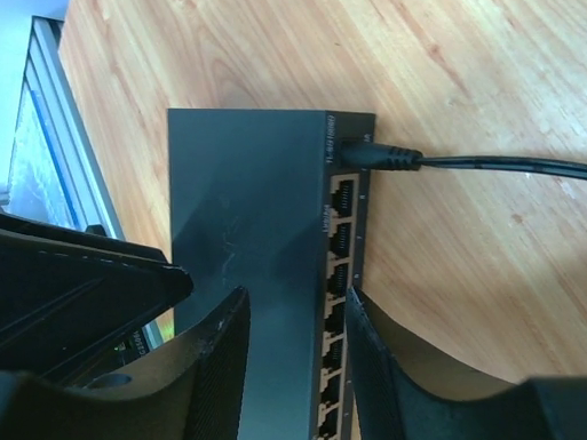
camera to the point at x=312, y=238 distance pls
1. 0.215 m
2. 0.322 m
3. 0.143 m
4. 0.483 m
3
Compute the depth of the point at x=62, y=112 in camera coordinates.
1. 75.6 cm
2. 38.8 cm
2
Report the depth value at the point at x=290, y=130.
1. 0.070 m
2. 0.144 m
2
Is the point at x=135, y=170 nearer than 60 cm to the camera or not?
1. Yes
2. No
1
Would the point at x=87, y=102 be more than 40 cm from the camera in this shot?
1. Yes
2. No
2
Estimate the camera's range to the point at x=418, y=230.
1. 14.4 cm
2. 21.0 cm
1
